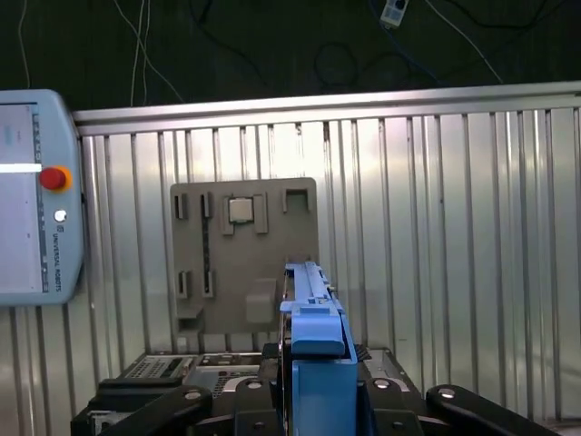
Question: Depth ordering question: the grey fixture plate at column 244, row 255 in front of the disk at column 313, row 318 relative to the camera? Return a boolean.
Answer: False

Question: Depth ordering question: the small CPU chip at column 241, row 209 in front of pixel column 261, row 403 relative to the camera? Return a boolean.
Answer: False

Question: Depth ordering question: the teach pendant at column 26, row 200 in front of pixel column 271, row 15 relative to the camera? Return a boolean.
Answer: True

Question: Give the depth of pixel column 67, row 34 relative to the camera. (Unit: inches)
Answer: 53.1 in.

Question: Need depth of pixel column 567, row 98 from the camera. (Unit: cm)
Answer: 51.4 cm.

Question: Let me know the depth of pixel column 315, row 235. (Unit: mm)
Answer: 515 mm.

